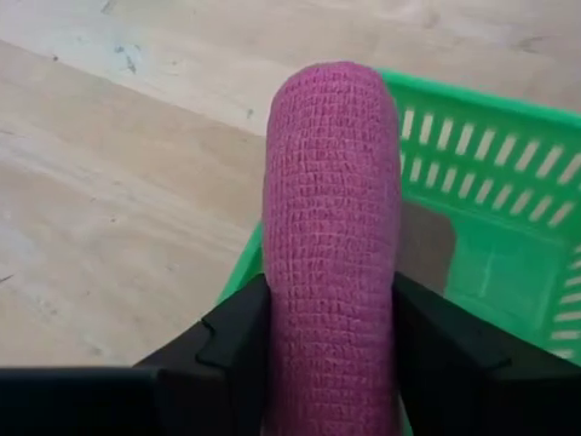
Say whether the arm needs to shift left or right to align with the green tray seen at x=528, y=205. right
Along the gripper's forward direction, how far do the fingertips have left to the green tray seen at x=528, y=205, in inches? approximately 1.9 in
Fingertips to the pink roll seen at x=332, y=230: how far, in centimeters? approximately 2.9 cm
